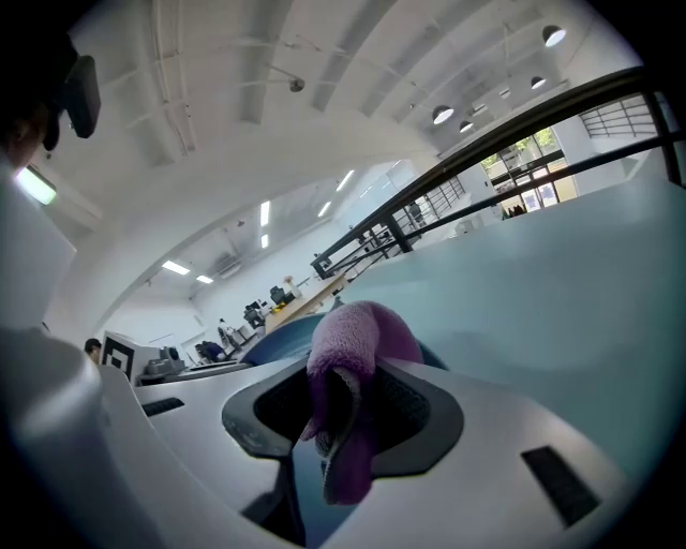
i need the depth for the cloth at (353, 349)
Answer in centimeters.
8.1cm
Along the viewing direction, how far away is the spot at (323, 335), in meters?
0.094m
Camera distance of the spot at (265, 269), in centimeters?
554.5cm
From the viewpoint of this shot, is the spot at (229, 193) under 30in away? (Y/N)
N
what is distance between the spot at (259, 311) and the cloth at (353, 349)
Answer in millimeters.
5710mm
